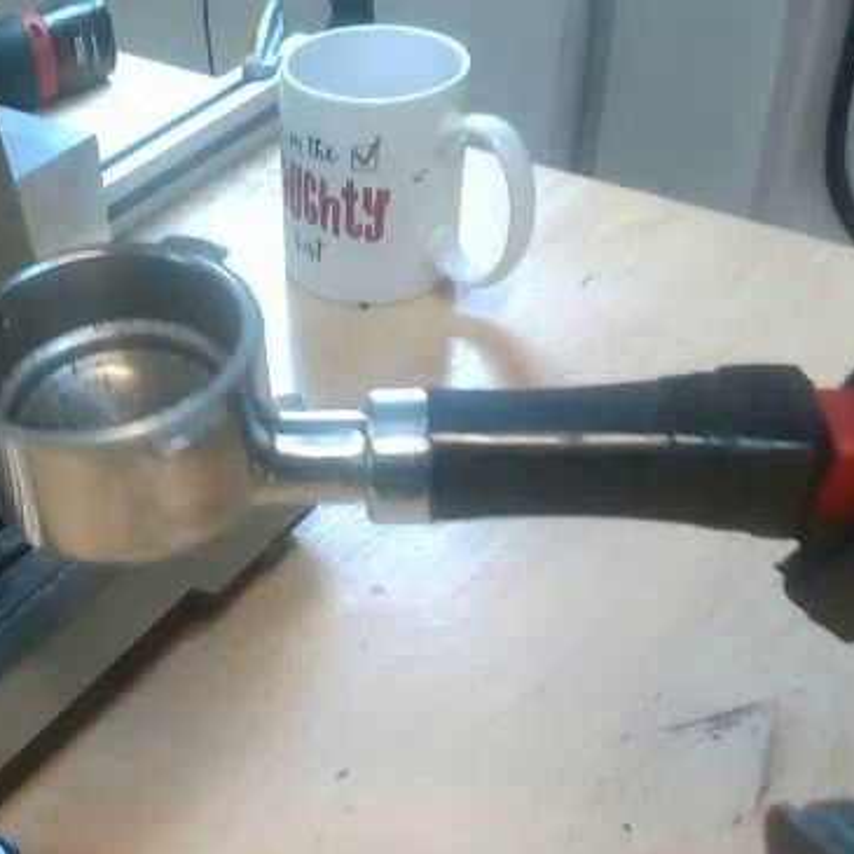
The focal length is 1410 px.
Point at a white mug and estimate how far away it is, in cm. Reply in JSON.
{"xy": [377, 129], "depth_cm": 57.8}
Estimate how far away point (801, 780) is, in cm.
42.8
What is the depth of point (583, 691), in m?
0.457
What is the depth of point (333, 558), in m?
0.510
